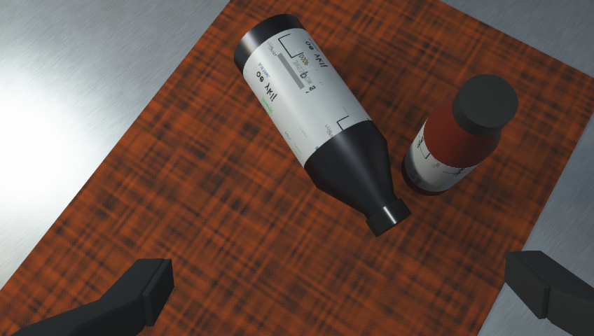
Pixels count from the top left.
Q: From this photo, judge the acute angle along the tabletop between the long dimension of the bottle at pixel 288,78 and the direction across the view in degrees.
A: 58
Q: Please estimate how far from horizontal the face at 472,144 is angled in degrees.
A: 72
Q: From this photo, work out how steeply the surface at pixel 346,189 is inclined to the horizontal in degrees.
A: 53
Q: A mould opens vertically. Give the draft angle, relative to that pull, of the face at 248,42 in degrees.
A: 56
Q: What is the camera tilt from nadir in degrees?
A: 16
